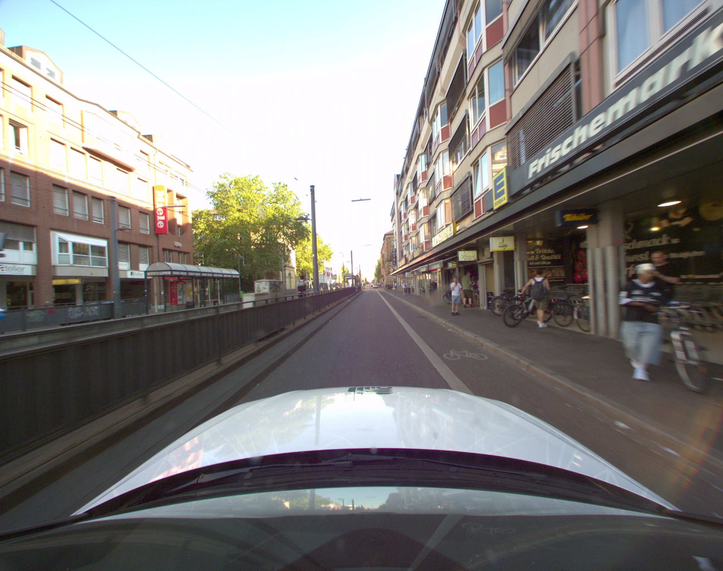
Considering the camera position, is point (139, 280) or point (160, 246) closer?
point (160, 246)

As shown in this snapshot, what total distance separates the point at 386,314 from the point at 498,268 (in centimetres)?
537

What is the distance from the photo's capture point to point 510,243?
9.62 m

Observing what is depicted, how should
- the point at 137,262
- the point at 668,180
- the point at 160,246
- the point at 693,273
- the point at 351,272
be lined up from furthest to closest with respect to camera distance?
the point at 351,272, the point at 160,246, the point at 137,262, the point at 693,273, the point at 668,180

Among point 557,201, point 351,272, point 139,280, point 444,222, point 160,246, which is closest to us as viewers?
point 557,201

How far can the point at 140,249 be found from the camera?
2683 cm

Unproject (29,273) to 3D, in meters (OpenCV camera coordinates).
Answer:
(-22.14, -0.67, 17.78)

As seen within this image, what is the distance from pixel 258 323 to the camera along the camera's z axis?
231 inches

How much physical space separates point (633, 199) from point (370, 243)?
4601cm

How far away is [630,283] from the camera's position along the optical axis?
405 centimetres

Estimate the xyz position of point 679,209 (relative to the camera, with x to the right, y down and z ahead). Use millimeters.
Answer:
(8256, -1937, 7147)

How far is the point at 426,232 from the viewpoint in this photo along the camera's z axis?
79.8 feet

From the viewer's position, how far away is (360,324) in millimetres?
10362

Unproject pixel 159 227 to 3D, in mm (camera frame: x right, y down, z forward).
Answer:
(-21503, -5831, 28059)

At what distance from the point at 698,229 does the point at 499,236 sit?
4.58m

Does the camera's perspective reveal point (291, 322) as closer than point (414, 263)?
Yes

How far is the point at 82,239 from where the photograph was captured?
829 inches

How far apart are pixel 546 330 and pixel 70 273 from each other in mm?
29255

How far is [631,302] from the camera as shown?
4.03 metres

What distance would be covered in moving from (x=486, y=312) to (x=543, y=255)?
3286 millimetres

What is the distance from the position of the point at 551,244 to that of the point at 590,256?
5274 millimetres

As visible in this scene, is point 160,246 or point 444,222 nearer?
point 444,222

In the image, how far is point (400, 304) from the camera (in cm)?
1936
